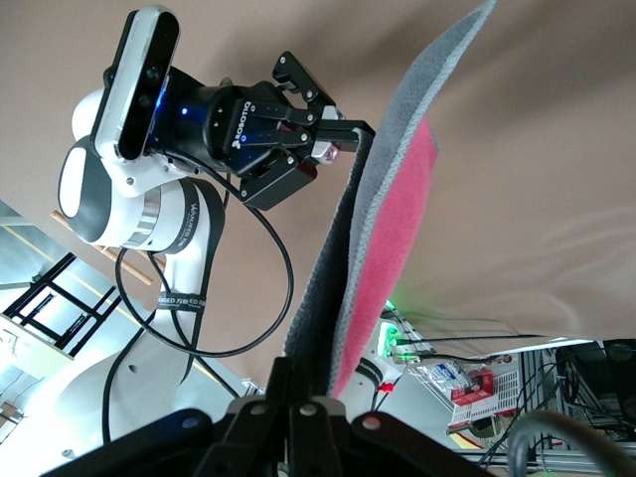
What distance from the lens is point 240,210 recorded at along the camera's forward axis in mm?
795

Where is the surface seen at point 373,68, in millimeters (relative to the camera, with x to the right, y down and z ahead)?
(72, -235, 522)

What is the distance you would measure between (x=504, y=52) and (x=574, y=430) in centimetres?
48.5

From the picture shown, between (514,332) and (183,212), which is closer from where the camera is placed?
(183,212)

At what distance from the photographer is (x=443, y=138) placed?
560 millimetres

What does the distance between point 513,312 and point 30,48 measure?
1026mm

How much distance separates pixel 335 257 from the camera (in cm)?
17.5

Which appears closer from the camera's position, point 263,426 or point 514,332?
point 263,426

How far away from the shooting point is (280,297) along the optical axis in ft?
3.18

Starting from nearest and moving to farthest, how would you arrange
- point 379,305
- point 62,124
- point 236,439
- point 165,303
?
1. point 236,439
2. point 379,305
3. point 165,303
4. point 62,124

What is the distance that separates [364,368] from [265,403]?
0.71 m

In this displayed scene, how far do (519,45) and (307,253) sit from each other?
52.4 centimetres

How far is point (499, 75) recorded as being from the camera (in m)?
0.48

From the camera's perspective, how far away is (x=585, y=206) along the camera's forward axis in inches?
22.20

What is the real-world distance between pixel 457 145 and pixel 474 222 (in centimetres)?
14.8

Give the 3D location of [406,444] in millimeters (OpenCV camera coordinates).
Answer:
(23, 53, 100)

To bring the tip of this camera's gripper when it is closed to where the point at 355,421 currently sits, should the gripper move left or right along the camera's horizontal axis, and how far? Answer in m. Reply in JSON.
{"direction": "right", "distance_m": 0.021}

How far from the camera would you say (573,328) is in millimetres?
738

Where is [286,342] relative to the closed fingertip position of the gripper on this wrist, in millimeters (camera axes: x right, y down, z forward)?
(-4, -16, 0)

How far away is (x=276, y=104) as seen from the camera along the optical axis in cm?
32.0

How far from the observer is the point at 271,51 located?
1.798 ft

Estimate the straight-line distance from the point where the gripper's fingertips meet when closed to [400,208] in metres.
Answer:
0.09

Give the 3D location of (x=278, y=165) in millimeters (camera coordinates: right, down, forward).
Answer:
(-36, -64, 329)

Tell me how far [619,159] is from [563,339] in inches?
16.24

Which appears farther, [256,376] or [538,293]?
[256,376]

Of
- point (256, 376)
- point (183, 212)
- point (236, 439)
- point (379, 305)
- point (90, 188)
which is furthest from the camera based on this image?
point (256, 376)

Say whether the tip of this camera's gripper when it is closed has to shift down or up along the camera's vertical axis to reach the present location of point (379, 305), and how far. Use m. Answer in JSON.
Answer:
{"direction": "up", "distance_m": 0.029}
